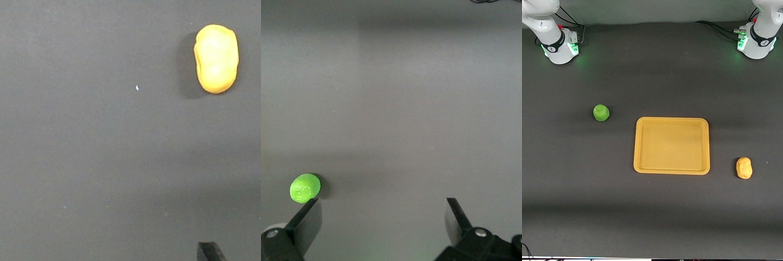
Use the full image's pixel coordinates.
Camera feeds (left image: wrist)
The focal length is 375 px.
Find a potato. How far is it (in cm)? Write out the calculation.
Position in the image: (217, 60)
Opposite edges: (216, 24), (216, 94)
Span in pixels = 94 − 24 = 70 px
Real span ≈ 9.4 cm
Depth = focal length × real span ÷ span in pixels = 375 × 9.4 ÷ 70 = 50.4 cm
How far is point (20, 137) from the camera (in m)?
0.58
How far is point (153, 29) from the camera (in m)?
0.54
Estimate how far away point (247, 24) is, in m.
0.54
